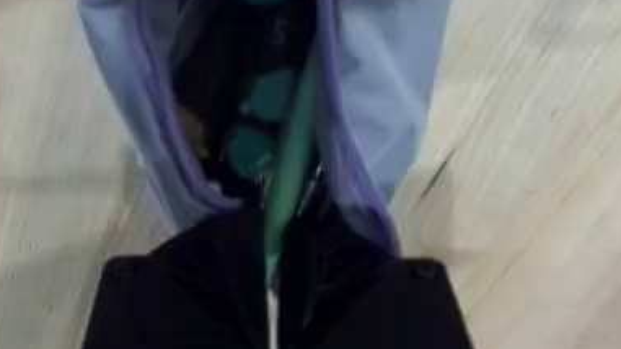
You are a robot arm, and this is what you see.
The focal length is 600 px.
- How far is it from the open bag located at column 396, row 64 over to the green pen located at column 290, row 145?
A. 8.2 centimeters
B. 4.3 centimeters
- B
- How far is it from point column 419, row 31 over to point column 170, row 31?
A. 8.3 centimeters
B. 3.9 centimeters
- A
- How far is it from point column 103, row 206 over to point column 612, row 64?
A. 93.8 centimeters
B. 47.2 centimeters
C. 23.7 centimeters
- C
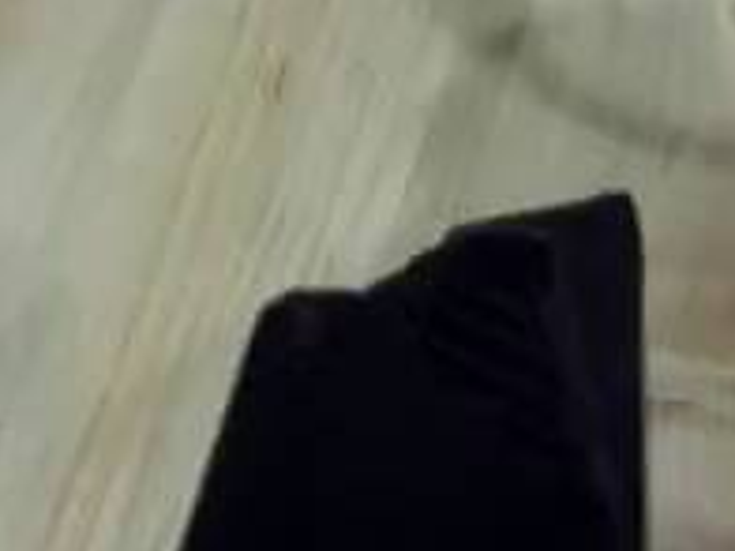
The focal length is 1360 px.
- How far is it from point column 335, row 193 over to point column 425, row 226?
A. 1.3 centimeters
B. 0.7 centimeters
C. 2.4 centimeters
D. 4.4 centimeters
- C
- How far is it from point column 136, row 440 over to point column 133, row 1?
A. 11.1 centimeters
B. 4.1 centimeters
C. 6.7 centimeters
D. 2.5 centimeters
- A
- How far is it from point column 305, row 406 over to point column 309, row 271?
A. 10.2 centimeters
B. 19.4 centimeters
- B
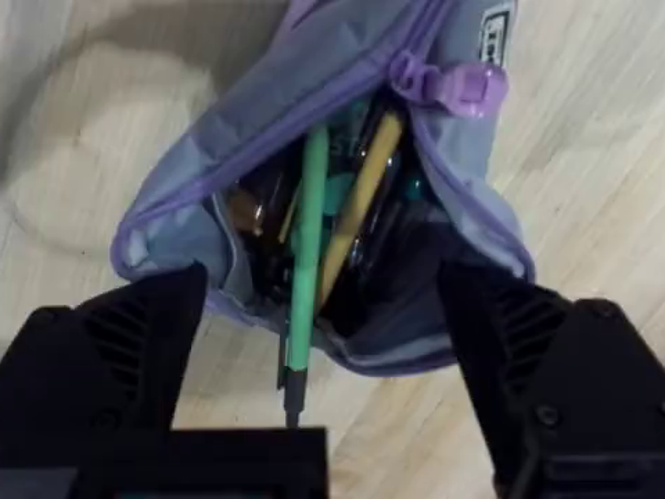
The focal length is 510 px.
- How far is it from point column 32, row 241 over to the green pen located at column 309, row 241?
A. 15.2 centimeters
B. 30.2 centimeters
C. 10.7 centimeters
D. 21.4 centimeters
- A
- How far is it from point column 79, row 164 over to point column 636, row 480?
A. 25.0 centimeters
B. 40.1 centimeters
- A
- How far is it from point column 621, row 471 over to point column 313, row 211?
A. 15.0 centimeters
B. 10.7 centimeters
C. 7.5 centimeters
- A
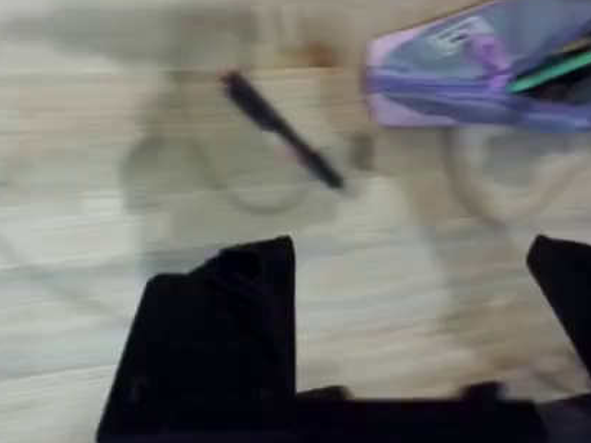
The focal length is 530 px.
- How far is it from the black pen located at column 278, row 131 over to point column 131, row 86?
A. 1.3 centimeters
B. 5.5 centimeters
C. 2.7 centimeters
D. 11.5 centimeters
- D
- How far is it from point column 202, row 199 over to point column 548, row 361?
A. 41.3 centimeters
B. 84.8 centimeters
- A
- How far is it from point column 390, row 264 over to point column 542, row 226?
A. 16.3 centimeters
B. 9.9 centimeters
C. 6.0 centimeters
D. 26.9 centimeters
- A
